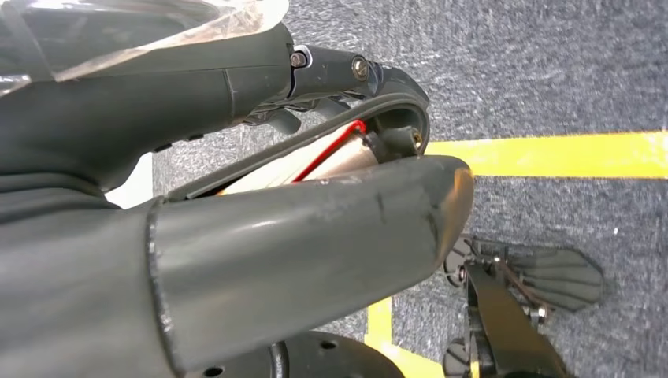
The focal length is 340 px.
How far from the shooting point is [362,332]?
3.019 feet
